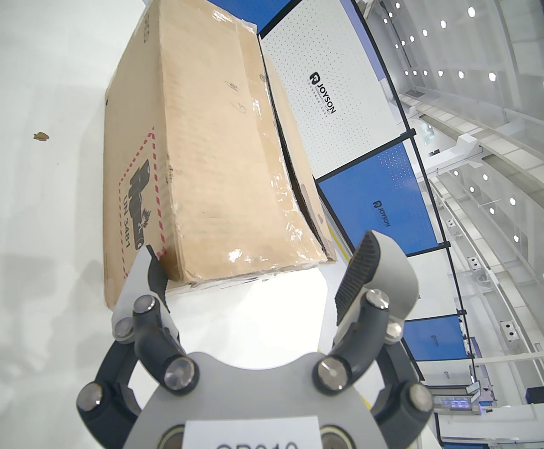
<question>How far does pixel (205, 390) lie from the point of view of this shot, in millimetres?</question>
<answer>54 millimetres</answer>
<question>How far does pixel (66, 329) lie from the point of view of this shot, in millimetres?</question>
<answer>176 millimetres</answer>
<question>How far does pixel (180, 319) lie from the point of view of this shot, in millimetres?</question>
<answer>259 millimetres</answer>
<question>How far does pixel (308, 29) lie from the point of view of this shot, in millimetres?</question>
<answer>1645 millimetres</answer>
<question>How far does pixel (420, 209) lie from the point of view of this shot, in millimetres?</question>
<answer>2254 millimetres</answer>
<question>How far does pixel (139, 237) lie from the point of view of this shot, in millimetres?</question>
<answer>152 millimetres</answer>
